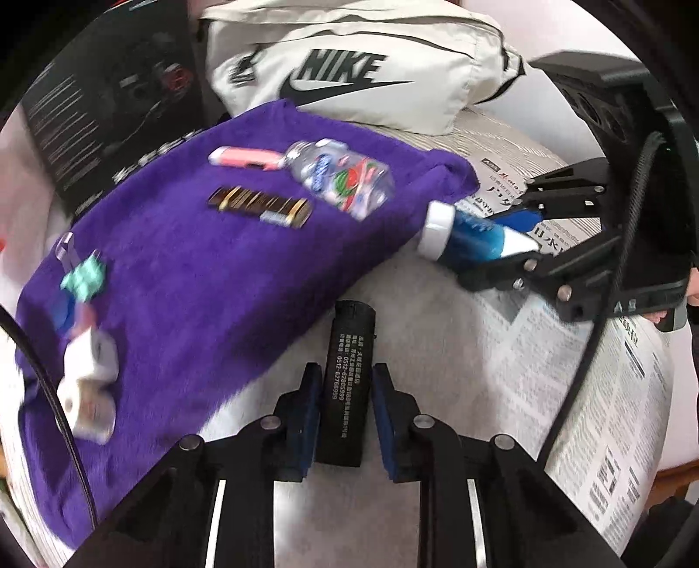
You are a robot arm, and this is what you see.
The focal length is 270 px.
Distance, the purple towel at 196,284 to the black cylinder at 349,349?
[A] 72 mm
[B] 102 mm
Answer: B
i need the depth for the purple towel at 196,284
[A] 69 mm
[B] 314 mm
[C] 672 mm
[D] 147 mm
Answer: D
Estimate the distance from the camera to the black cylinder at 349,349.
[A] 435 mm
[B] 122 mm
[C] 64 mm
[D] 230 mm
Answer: B
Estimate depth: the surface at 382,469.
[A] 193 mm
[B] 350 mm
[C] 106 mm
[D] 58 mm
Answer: C
